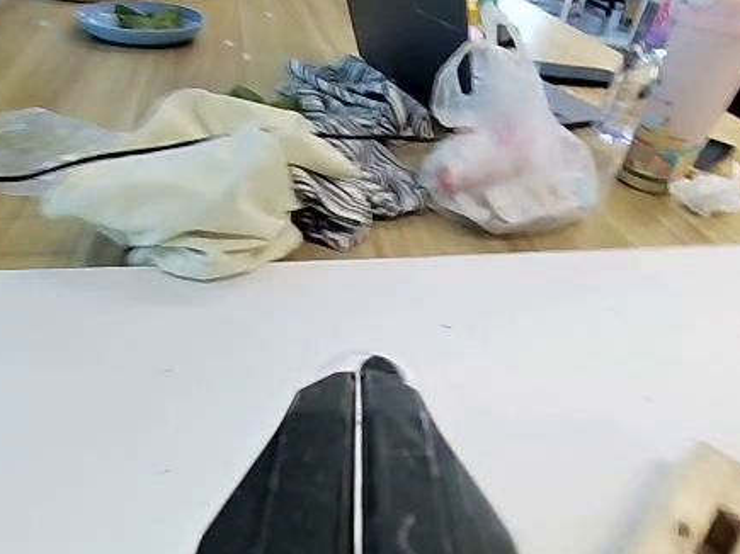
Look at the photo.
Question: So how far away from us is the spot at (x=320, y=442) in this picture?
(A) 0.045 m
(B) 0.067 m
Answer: B

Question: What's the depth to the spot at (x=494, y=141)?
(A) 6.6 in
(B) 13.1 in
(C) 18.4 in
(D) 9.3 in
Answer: C

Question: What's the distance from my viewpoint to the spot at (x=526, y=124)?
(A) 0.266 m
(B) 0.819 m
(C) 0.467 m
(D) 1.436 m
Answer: C

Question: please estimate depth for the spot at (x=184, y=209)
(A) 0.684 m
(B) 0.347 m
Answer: B

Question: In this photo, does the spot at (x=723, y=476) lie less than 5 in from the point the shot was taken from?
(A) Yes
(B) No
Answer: B

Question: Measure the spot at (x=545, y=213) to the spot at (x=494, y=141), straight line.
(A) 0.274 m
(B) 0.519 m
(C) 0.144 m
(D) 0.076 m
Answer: D

